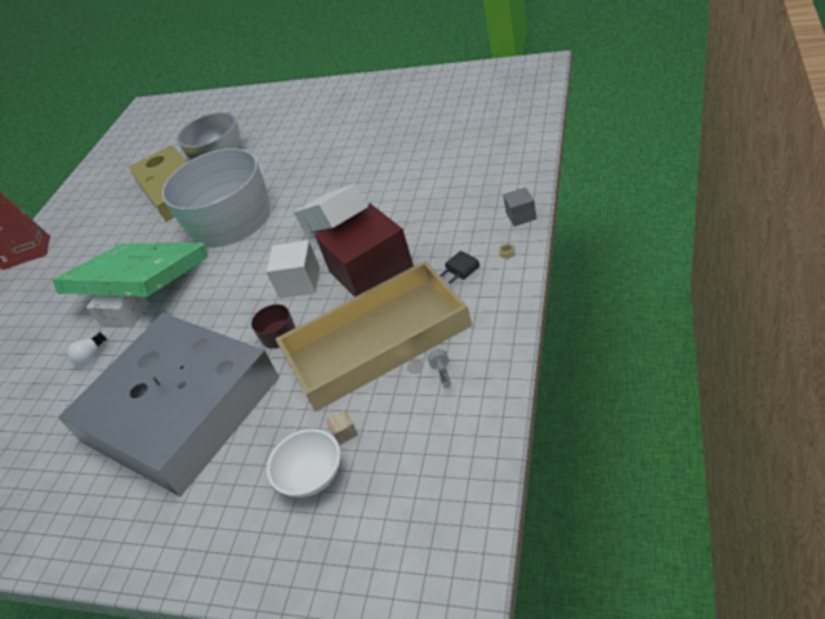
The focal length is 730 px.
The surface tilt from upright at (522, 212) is 1 deg.
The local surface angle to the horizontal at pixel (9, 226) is 90 deg.
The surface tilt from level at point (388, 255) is 90 deg.
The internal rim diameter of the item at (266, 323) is 0.05 meters.
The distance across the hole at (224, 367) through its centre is 0.02 meters.
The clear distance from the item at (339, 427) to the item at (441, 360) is 0.11 meters.
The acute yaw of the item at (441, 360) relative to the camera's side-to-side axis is 77 deg.
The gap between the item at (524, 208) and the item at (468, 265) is 0.09 meters.
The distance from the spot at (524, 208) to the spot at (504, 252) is 0.07 meters.
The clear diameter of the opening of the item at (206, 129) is 0.10 meters.
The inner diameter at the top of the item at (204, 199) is 0.15 meters.
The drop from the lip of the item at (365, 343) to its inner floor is 0.03 meters.
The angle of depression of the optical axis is 44 deg.
